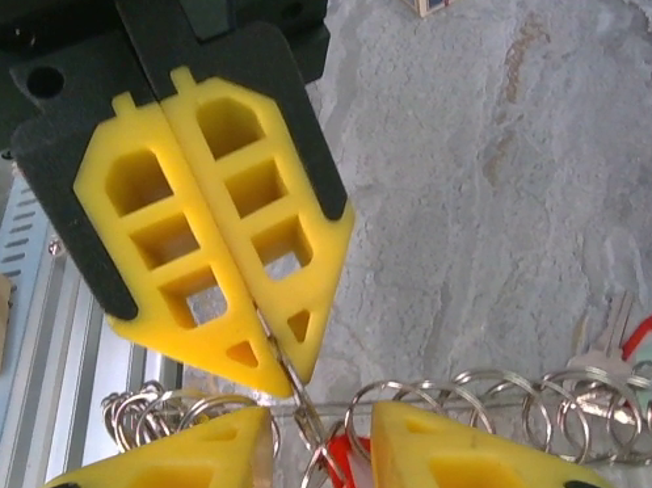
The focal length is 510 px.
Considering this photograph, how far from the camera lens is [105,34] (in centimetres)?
9.1

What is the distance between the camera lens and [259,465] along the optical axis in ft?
0.259

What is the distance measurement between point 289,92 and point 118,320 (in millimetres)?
53

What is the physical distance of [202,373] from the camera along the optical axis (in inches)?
9.79

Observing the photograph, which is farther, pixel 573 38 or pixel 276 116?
pixel 573 38

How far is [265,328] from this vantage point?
0.100m

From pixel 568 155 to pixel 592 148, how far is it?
0.038ft

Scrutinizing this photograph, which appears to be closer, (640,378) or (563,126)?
(640,378)

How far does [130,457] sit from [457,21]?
1.045 ft

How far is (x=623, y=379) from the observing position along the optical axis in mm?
193

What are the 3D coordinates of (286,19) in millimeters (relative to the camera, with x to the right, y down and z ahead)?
(-10, -55, 125)

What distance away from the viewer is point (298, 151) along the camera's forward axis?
0.320 ft

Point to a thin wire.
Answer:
[472, 404]

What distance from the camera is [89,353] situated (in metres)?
0.270

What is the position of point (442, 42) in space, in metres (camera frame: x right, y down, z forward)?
(0.072, -0.124, 0.313)

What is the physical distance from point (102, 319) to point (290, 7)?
21.8 centimetres

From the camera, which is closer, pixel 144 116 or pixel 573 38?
pixel 144 116

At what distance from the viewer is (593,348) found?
210 millimetres
